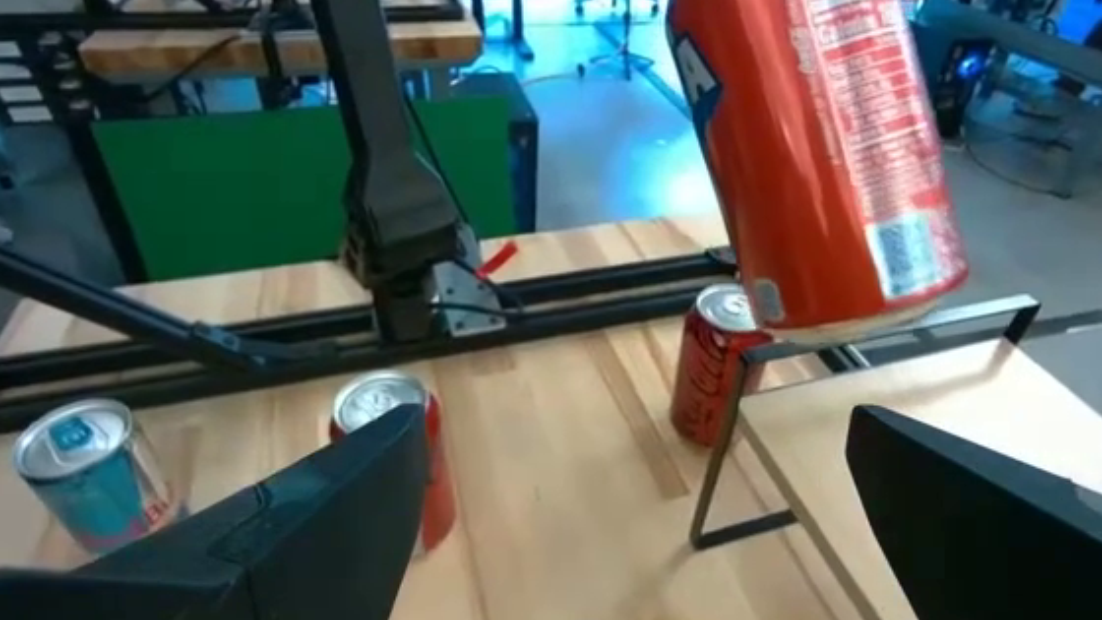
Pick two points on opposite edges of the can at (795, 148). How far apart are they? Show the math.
Actual size ≈ 6.1 cm
Endpoints: (710, 173), (931, 110)
Size in pixels = √((931 - 710)² + (173 - 110)²) = 230 px
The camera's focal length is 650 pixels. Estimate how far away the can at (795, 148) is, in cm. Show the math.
Depth = focal length × actual size / size in pixels = 650 × 6.1 / 230 = 17.2 cm
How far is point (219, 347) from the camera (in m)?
0.512
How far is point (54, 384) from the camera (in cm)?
52.9
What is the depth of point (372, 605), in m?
0.085
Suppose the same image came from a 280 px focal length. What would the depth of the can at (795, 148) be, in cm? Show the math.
Depth = focal length × actual size / size in pixels = 280 × 6.1 / 230 = 7.4 cm
